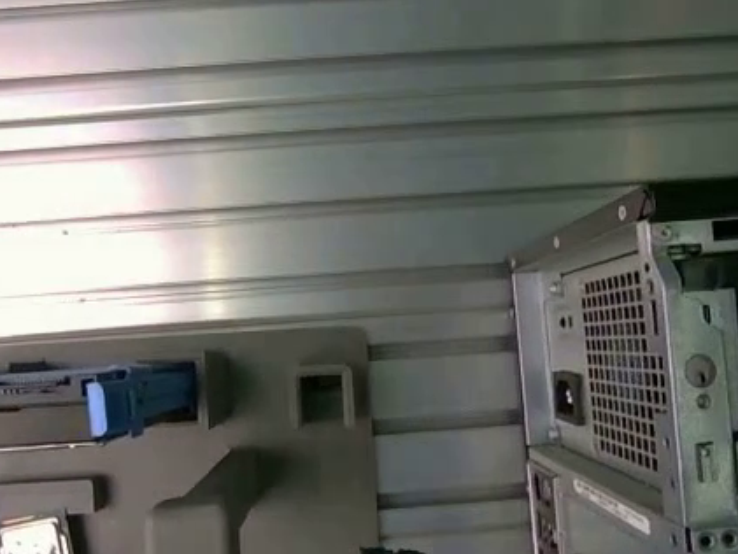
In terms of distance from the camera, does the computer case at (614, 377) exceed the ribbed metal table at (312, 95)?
no
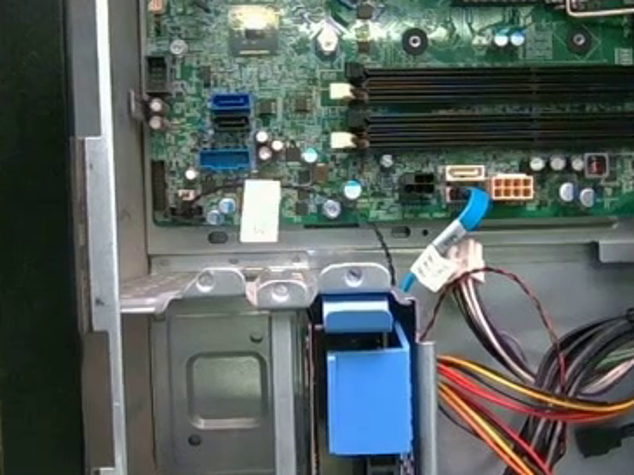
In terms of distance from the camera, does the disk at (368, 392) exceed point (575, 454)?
no
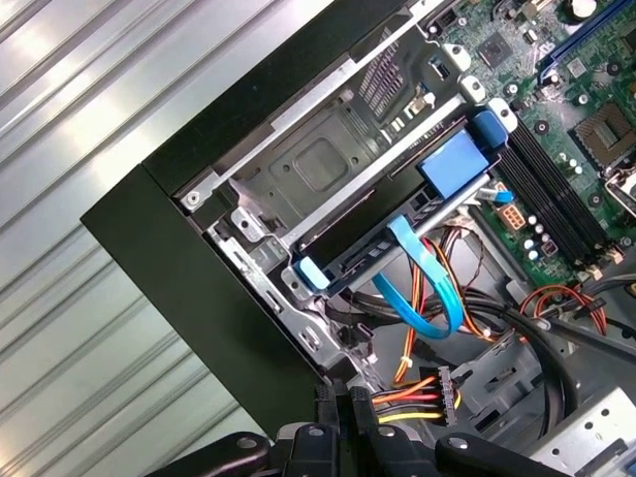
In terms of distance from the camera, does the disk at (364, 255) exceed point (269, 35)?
no
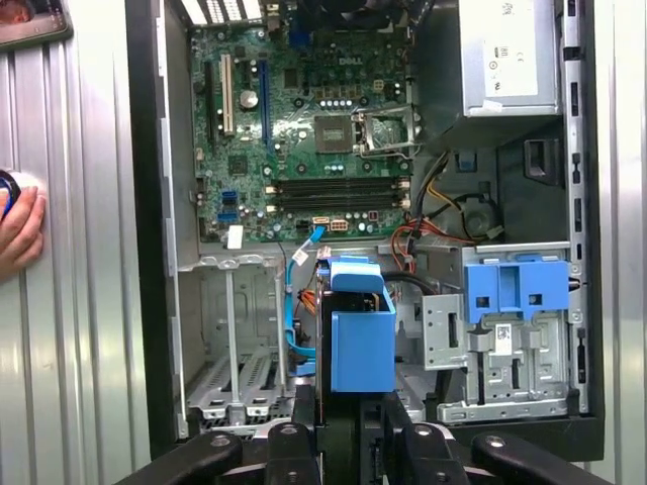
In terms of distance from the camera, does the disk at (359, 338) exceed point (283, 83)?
no
